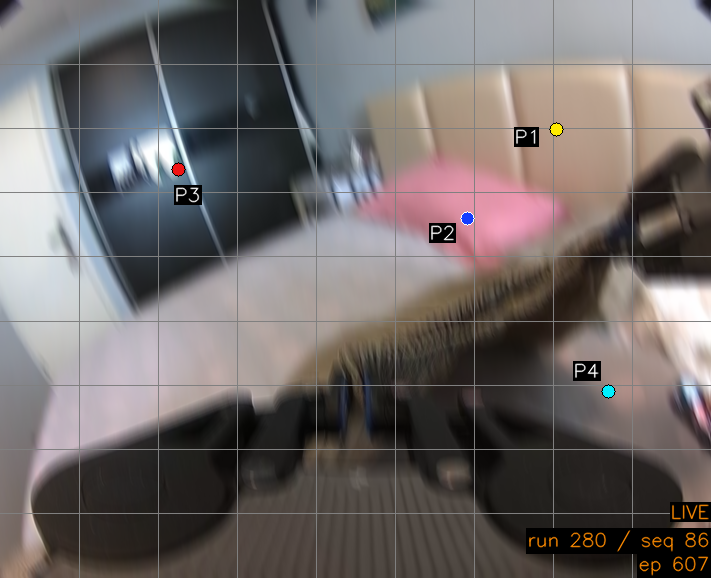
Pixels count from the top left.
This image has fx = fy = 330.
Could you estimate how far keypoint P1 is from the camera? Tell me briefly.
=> I'd estimate 3 ft.
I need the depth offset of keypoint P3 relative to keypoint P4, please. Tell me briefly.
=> Keypoint P3 is 5 ft farther back.
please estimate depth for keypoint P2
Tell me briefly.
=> Close to 3 ft.
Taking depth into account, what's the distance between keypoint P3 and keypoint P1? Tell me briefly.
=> Close to 7 ft.
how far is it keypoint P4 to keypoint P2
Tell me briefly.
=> I get 2 ft.
